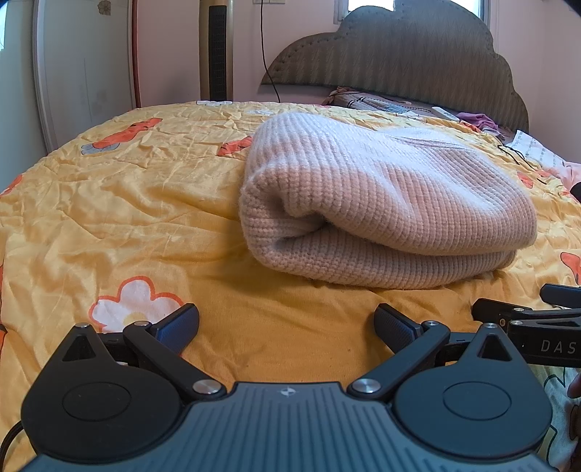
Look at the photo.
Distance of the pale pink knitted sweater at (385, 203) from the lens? Estimated at 122 millimeters.
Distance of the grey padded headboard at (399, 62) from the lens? Estimated at 1167 millimeters.
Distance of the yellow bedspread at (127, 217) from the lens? Estimated at 203 millimeters.
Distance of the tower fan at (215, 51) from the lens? Estimated at 774 millimeters.
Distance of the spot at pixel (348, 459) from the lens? Estimated at 38 millimeters.
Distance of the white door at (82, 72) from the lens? Estimated at 679 millimeters.
